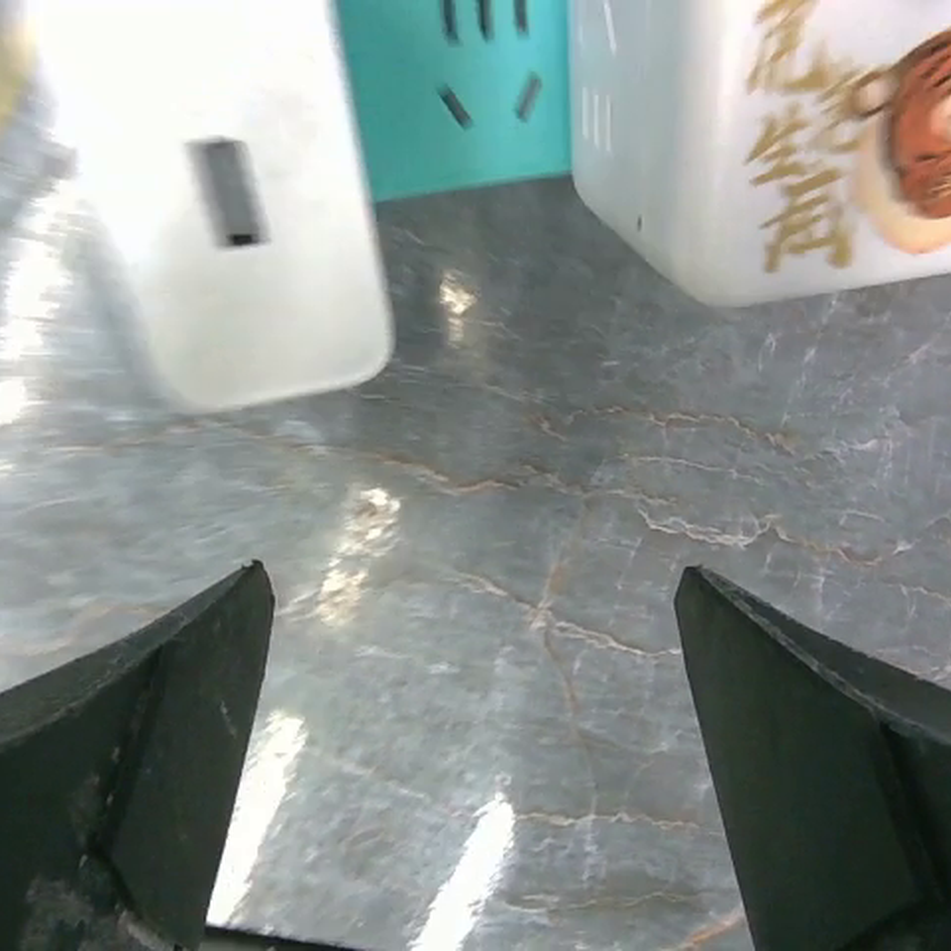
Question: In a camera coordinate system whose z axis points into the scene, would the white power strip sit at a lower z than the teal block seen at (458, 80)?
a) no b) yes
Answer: b

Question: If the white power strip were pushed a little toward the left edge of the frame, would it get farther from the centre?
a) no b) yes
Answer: b

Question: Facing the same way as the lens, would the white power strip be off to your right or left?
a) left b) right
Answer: a

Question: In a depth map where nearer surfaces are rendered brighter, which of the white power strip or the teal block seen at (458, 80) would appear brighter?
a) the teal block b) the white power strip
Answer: b

